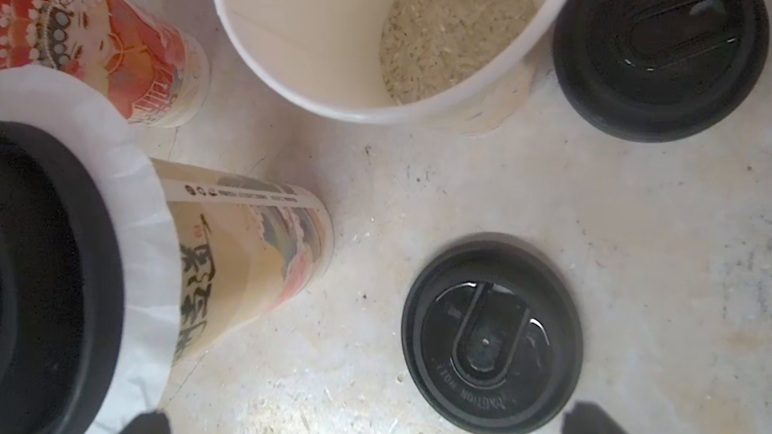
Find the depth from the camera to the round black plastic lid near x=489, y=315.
248 mm or so.

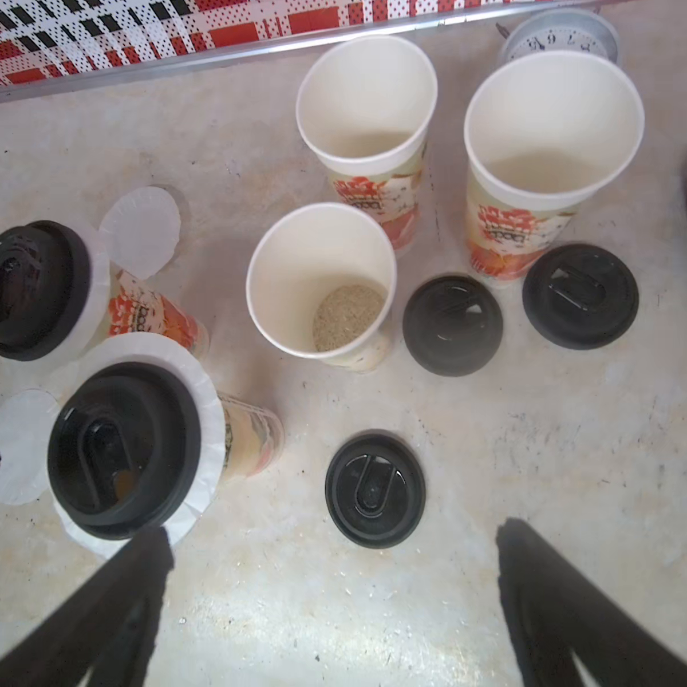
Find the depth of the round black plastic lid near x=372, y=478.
337 mm or so.

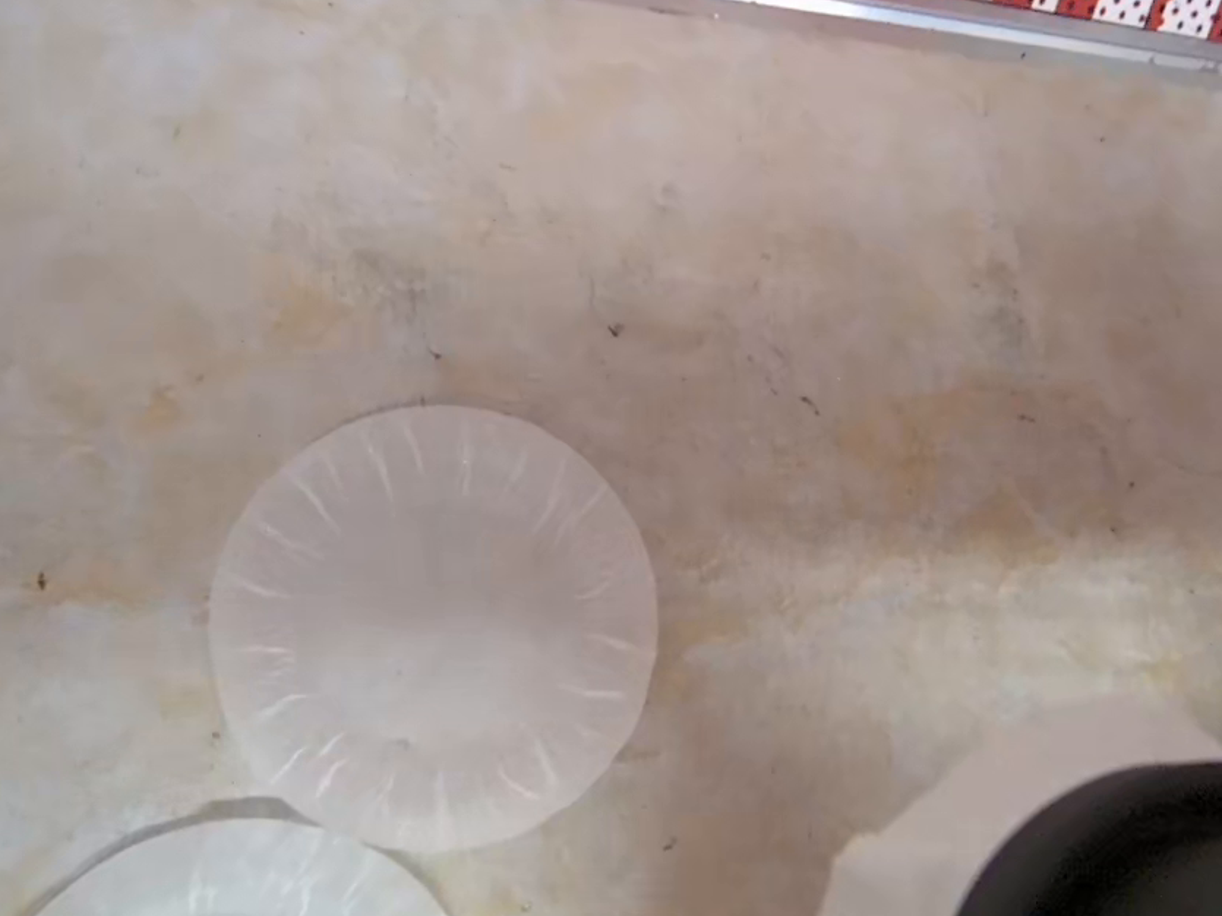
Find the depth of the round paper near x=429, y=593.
275 mm or so.

